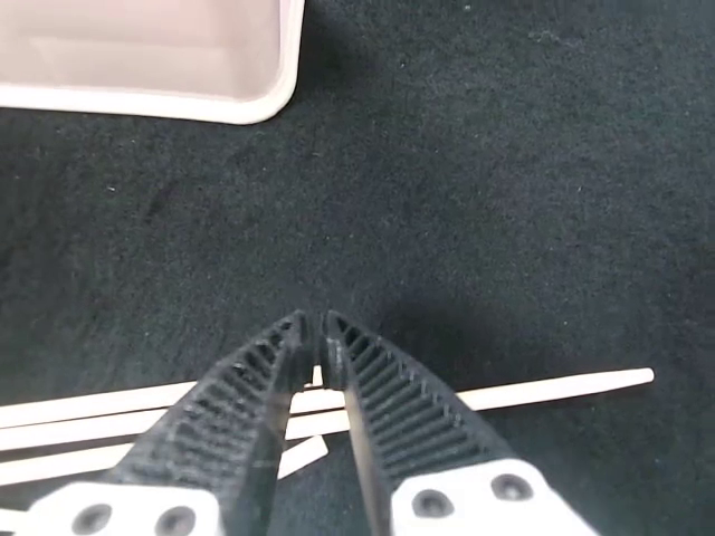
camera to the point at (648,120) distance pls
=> 0.176 m
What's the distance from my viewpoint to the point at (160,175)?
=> 0.168 m
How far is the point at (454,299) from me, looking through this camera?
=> 0.160 m
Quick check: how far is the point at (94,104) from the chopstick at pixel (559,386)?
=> 0.174 m
